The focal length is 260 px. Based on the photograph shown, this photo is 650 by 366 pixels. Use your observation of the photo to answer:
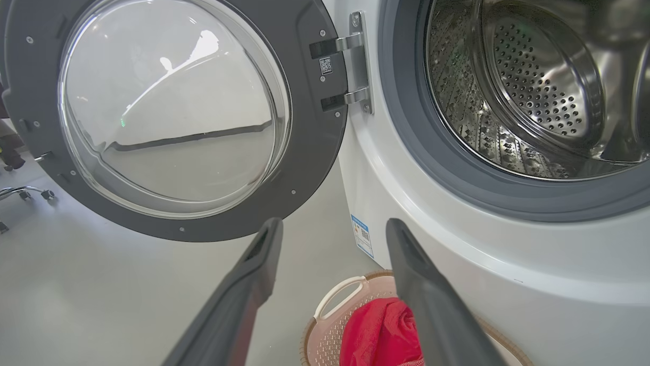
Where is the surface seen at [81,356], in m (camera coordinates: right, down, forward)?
(-0.549, 0.391, 0.547)

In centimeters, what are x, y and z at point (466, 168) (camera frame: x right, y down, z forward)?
(19.2, -2.0, 34.7)

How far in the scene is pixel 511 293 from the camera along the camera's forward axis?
0.298m

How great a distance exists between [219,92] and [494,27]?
50.2 centimetres

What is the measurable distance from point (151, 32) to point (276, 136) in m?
0.183

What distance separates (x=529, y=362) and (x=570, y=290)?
0.121 metres

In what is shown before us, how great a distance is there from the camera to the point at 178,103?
0.312m

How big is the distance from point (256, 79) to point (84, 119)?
0.701ft

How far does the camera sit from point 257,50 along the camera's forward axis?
0.309 meters

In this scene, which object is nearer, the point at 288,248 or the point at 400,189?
the point at 400,189

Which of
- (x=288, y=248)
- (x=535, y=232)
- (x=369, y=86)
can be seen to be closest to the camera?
(x=535, y=232)

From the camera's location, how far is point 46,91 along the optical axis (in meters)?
0.293

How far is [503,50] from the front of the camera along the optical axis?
476 mm

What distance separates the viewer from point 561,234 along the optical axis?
9.56 inches

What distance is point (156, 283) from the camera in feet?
2.250

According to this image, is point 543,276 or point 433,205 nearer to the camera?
point 543,276

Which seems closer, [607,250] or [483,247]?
[607,250]

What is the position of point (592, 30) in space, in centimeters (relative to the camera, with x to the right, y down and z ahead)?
(40.1, -22.9, 35.9)

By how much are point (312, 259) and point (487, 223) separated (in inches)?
17.50

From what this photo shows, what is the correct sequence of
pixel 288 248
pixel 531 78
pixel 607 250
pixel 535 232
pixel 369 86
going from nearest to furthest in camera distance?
pixel 607 250 < pixel 535 232 < pixel 369 86 < pixel 531 78 < pixel 288 248

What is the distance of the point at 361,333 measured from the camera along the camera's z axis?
0.385 metres

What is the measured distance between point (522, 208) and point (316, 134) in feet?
0.901

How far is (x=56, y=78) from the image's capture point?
28.7 centimetres
